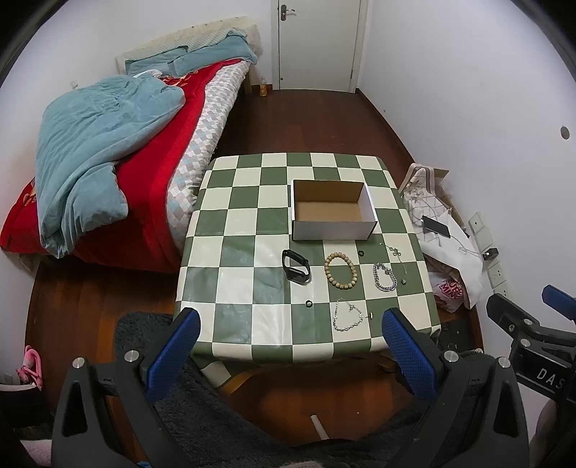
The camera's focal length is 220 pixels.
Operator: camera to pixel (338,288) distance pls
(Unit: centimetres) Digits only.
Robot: 43.0
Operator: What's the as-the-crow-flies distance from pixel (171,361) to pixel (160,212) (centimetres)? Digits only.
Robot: 56.2
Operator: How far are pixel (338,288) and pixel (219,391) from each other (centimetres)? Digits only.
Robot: 37.3
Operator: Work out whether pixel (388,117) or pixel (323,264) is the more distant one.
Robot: pixel (388,117)
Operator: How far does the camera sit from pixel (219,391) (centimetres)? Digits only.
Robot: 42.2
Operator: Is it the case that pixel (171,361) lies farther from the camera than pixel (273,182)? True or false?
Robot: False.
